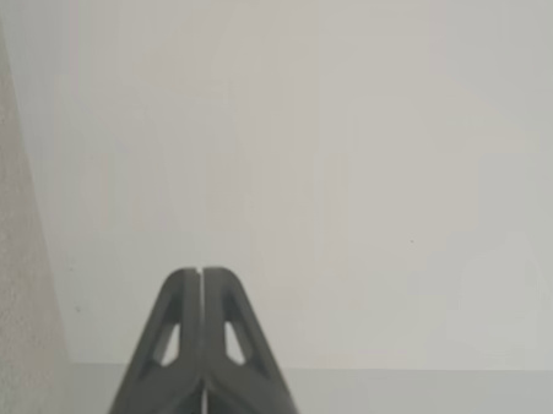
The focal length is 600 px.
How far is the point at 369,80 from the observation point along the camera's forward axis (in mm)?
532

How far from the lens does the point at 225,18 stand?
50.1 centimetres

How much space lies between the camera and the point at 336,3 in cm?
49.9

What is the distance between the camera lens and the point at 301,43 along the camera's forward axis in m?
0.514

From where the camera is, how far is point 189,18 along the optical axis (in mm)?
500

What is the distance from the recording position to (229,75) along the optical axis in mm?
525
